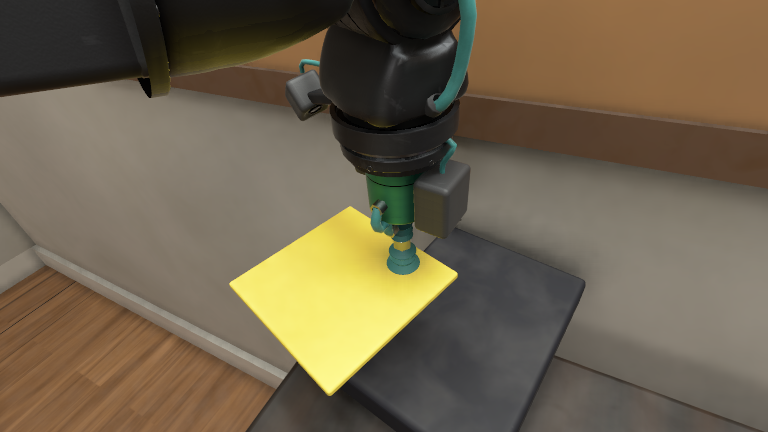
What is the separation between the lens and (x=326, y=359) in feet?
0.761

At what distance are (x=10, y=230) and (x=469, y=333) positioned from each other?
1.893 m

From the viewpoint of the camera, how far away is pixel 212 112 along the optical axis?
21.62 inches

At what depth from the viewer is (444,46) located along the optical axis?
0.170 meters

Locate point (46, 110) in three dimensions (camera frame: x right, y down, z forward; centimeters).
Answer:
(-69.6, -21.7, 79.5)

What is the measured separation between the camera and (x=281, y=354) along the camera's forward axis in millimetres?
998

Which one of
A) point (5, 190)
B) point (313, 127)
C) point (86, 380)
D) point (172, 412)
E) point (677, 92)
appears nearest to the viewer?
point (677, 92)

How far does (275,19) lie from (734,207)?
14.78 inches

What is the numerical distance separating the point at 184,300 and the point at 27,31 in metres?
1.163

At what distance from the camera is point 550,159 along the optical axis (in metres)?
0.360

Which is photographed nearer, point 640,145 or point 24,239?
point 640,145

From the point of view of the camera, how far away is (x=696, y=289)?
1.209ft

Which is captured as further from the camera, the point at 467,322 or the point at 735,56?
the point at 467,322

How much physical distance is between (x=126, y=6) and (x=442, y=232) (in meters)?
0.170

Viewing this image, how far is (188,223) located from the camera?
2.617ft

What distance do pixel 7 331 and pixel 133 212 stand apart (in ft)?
3.170

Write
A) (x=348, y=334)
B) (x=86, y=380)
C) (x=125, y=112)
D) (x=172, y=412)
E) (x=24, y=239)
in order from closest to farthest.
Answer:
(x=348, y=334)
(x=125, y=112)
(x=172, y=412)
(x=86, y=380)
(x=24, y=239)

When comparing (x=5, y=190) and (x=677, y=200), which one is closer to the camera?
(x=677, y=200)

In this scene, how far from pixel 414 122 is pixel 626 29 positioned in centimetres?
19.4

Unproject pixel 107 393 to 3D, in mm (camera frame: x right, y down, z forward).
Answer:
(-828, 532, 1155)

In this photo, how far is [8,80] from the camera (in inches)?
3.66

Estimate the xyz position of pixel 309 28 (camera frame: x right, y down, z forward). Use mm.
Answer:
(-25, -63, 130)

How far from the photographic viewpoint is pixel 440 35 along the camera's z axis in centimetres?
16.8
